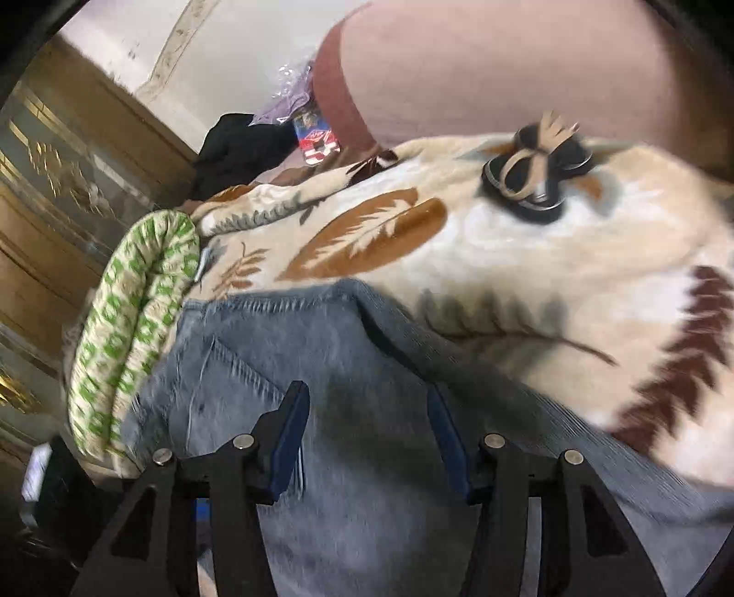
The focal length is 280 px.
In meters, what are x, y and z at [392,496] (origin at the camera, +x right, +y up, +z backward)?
(0.013, -0.091, -0.119)

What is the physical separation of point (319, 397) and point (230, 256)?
306 mm

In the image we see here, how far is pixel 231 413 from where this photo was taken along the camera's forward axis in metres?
0.19

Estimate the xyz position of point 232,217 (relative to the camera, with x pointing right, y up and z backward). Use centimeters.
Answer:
(-21.1, 15.4, -39.1)

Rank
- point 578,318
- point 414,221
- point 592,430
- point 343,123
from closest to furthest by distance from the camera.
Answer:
point 592,430 < point 578,318 < point 414,221 < point 343,123

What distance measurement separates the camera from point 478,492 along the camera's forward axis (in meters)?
0.06

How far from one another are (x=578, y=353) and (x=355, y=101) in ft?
1.19

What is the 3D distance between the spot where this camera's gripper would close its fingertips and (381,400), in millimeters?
21

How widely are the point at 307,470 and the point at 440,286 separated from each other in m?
0.14

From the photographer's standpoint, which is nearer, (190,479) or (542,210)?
(190,479)

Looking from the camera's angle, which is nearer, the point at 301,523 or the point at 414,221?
the point at 301,523

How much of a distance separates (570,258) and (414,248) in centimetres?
11.6

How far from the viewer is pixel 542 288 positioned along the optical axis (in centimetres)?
14.4

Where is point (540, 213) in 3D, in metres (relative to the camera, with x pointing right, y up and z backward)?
(0.117, 0.068, -0.153)

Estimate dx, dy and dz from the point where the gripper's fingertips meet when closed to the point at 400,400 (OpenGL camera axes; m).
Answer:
(0.017, -0.009, -0.014)

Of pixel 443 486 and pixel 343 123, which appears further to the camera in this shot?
pixel 343 123

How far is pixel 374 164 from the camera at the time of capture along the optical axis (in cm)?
28.4

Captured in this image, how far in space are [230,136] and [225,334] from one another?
418mm

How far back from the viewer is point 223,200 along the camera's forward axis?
1.339 ft

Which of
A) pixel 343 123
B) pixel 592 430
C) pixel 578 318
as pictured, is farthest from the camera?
pixel 343 123

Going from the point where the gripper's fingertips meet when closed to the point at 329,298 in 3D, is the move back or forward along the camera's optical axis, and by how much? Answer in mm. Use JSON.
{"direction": "forward", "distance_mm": 57}

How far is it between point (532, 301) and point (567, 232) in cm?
6.1

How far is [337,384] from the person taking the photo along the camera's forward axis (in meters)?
0.16

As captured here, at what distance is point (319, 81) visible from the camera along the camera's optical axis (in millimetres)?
301

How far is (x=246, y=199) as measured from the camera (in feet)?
1.24

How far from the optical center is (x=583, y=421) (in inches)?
3.95

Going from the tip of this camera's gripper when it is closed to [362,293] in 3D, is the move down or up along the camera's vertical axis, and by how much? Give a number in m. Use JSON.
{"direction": "up", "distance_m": 0.049}
